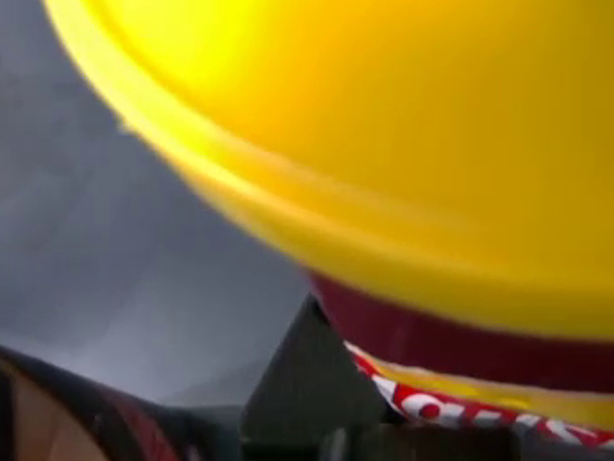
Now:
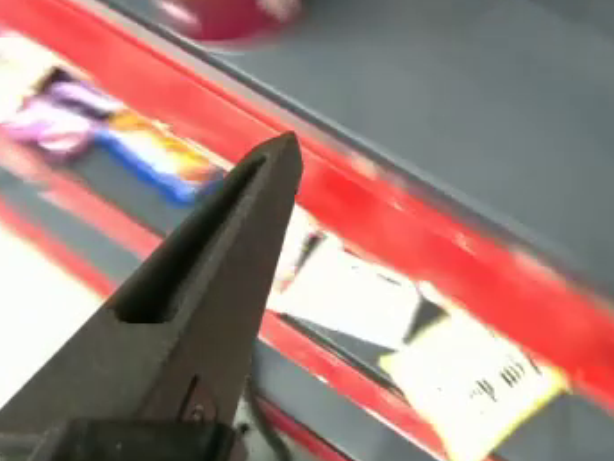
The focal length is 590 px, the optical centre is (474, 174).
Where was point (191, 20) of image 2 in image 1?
out of view
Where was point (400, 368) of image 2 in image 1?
out of view
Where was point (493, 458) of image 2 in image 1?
out of view
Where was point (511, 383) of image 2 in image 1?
out of view
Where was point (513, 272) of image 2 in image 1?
out of view
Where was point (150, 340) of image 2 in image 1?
on the gripper
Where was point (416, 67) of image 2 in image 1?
out of view
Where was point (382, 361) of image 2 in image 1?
out of view
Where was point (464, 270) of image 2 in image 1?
out of view
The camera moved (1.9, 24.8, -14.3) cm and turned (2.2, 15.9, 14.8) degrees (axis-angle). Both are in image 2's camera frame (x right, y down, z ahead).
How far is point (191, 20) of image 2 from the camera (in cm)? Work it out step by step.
Match in image 1: out of view, so can't triangulate
Depth ≈ 26.1 cm
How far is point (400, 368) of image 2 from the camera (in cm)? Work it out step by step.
Match in image 1: out of view, so can't triangulate
Depth ≈ 58.0 cm
